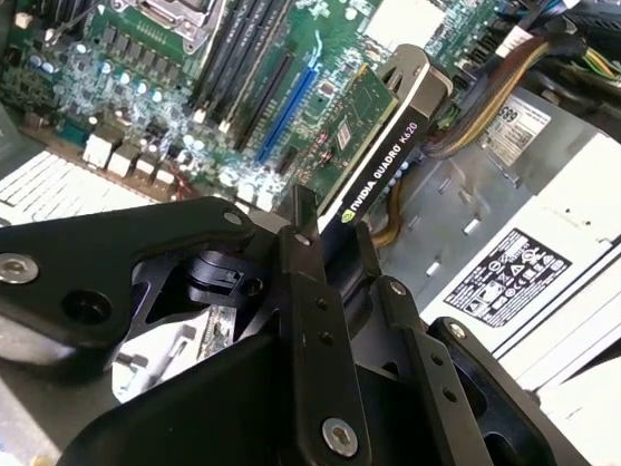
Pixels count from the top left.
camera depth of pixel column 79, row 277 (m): 0.07
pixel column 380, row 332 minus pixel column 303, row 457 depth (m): 0.05
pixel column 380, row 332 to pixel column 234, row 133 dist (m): 0.29
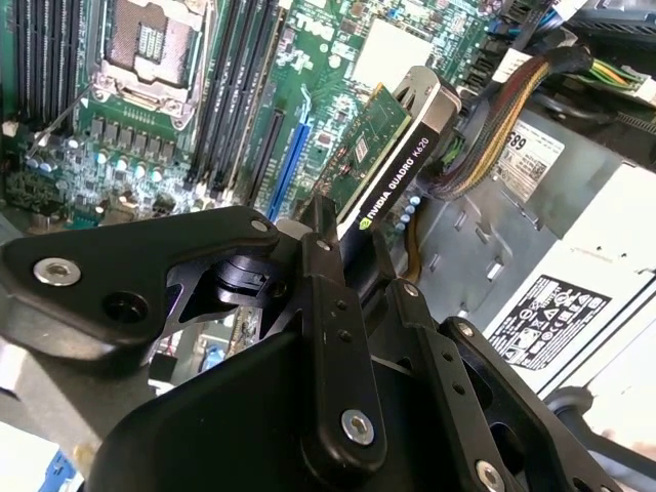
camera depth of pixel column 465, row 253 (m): 0.27
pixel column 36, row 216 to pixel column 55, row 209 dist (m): 0.02
